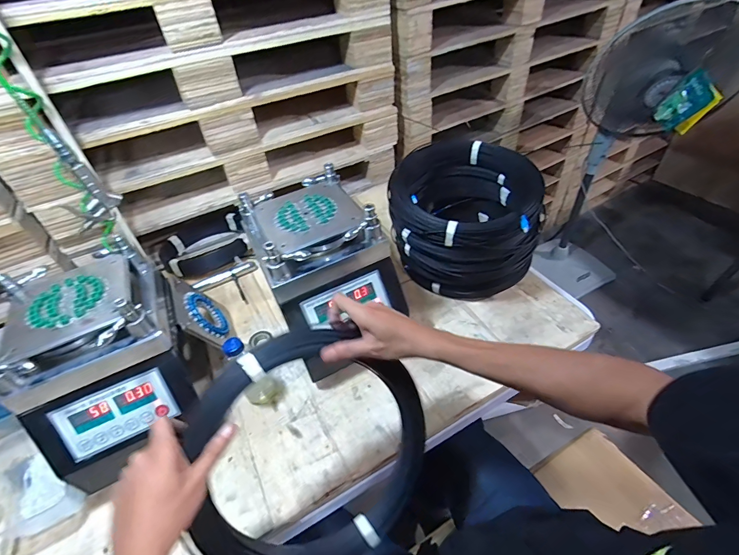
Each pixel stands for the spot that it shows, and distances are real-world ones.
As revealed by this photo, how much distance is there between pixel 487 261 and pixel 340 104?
80.8cm

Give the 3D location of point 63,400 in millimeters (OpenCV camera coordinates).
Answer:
(-451, 181, 545)

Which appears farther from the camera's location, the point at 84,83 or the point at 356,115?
the point at 356,115

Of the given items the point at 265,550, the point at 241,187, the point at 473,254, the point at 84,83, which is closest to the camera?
the point at 265,550

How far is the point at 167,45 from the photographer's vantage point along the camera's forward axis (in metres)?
0.853

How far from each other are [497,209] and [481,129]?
2.331 ft

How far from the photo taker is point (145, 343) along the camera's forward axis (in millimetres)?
558

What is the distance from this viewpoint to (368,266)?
2.193ft

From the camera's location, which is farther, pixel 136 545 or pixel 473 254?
pixel 473 254

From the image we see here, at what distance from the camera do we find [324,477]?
1.997ft

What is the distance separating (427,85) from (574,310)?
2.726ft

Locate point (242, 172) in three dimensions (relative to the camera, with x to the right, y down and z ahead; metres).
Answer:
(-0.376, -0.309, 1.101)

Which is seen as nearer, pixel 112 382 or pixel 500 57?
pixel 112 382

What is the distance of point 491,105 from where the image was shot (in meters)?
1.426

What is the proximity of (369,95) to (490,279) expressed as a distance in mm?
703

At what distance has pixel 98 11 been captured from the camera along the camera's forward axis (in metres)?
0.757

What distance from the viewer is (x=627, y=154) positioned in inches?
80.31

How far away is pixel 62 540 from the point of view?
0.586 meters

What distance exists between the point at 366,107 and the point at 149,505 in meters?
1.122

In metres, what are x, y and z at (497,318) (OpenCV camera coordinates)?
(0.280, 0.089, 0.806)

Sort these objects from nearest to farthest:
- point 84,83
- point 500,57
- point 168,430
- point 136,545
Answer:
point 136,545 → point 168,430 → point 84,83 → point 500,57

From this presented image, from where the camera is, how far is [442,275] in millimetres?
789

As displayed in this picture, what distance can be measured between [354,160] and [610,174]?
178.9 cm
